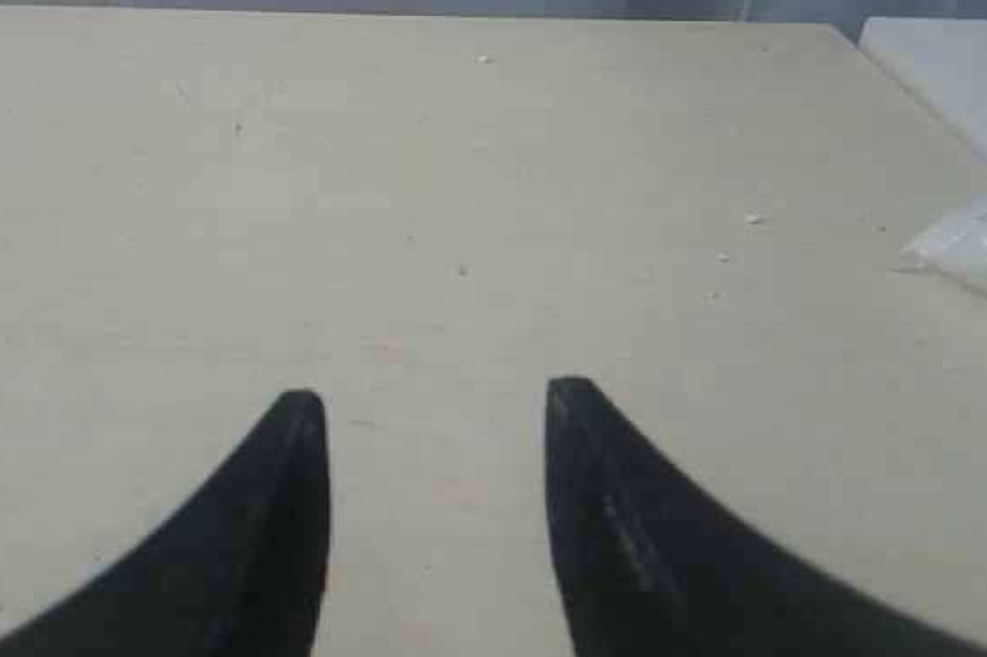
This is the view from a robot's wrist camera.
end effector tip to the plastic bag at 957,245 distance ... 34 cm
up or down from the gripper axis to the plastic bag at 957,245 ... down
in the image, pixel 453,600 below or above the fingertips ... below
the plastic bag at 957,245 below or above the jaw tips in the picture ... above
